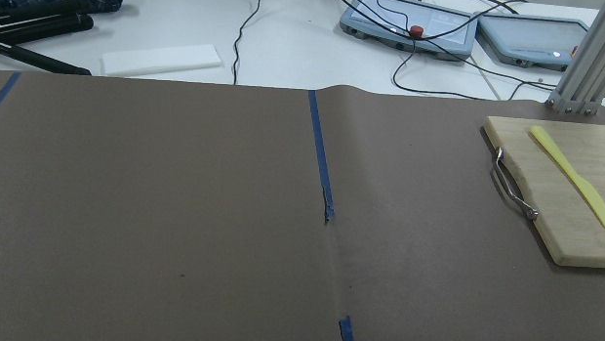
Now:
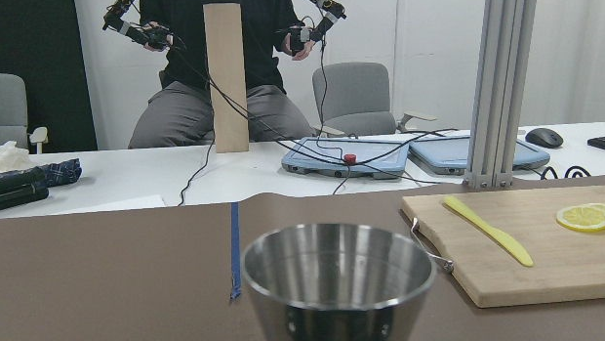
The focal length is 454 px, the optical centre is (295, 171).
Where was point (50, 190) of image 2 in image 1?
[93, 18]
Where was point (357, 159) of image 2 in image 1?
[423, 33]
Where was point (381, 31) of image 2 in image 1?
out of view
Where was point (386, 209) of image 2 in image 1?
[467, 124]
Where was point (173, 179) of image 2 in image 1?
[222, 23]
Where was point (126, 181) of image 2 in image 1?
[172, 17]
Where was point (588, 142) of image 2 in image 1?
out of view
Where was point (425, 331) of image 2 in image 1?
[508, 283]
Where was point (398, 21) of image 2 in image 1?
out of view
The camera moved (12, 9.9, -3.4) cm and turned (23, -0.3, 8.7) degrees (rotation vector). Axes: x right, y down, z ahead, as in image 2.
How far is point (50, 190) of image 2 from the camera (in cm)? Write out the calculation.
Match in image 1: (93, 18)
Lens distortion: small
Corrected for the turn = (93, 18) rotated by (-23, 0.3, -8.7) degrees = (97, 236)
Parallax in x = 97 - 50 = 47 px
Pixels from centre = 97 - 295 = -198 px
Depth = (focal length · move right - pixels from centre · move ahead) / parallax = (454 · 12 - (-198) · (-3.4)) / 47 = (5448 - 673.2) / 47 = 4774.8 / 47 = 101.6 cm
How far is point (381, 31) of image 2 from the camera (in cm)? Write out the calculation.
Match in image 1: out of view, so can't triangulate
Depth ≈ 254.0 cm
